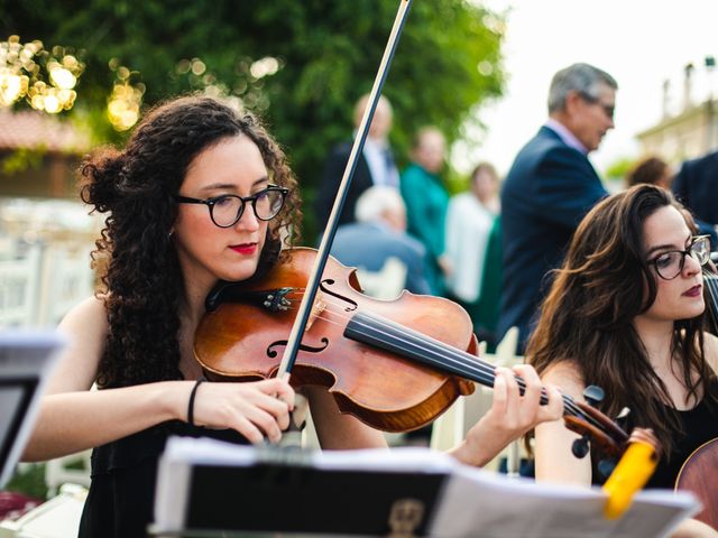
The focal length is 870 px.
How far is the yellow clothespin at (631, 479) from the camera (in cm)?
109.0
